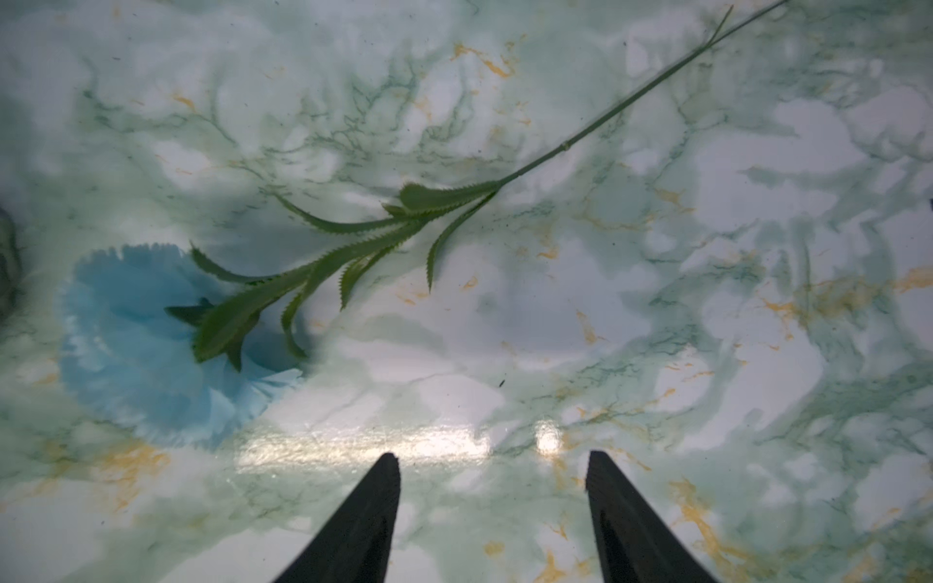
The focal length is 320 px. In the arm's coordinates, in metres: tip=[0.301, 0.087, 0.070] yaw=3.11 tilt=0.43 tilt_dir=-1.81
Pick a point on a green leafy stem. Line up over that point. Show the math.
Green leafy stem: at (225, 322)
Going straight down, the gripper lands at: (473, 393)
Offset right in the image: about -0.085 m
Offset up in the image: about 0.037 m
Image right, in the arm's axes = (cos(yaw), sin(yaw)) = (cos(3.11), sin(3.11)) = (-1.000, 0.032)
Image up, in the arm's axes = (-sin(yaw), cos(yaw)) = (-0.032, -1.000)
Move = offset right * image right + offset up * image up = -0.085 * (-1.000, 0.032) + 0.037 * (-0.032, -1.000) = (0.084, -0.040) m
Target = tip + move = (0.301, 0.087) + (0.084, -0.040) = (0.385, 0.047) m
Length of the move = sqrt(0.084^2 + (-0.040)^2) = 0.093 m
Lined up before the move (within 0.02 m)? 0.093 >= 0.02, so no
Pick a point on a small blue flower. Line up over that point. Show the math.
Small blue flower: at (134, 375)
Going straight down, the gripper lands at: (473, 393)
Offset right in the image: about -0.096 m
Offset up in the image: about 0.027 m
Image right, in the arm's axes = (cos(yaw), sin(yaw)) = (cos(3.11), sin(3.11)) = (-1.000, 0.032)
Image up, in the arm's axes = (-sin(yaw), cos(yaw)) = (-0.032, -1.000)
Move = offset right * image right + offset up * image up = -0.096 * (-1.000, 0.032) + 0.027 * (-0.032, -1.000) = (0.095, -0.030) m
Target = tip + move = (0.301, 0.087) + (0.095, -0.030) = (0.396, 0.057) m
Length of the move = sqrt(0.095^2 + (-0.030)^2) = 0.100 m
Lined up before the move (within 0.02 m)? 0.100 >= 0.02, so no
